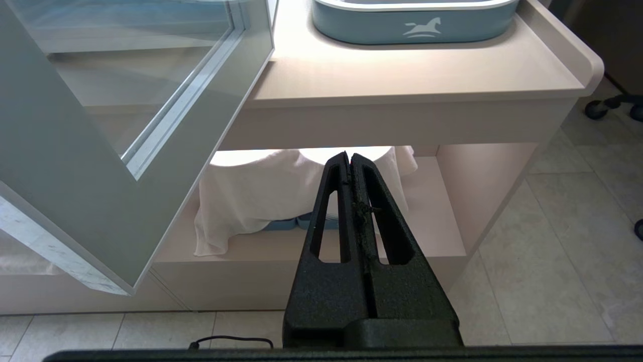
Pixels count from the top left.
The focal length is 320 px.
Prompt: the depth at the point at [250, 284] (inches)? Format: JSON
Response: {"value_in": 37.5}

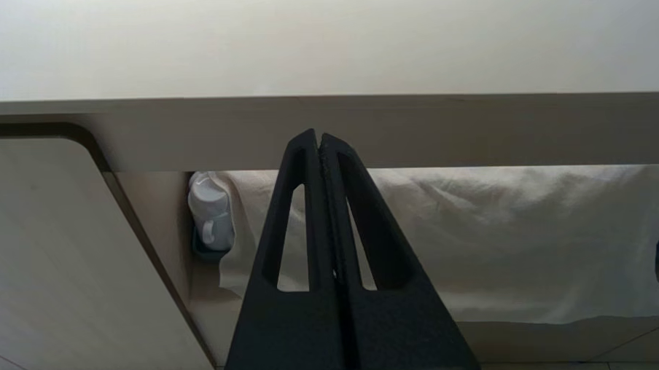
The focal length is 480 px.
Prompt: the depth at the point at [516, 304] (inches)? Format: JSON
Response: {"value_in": 31.1}

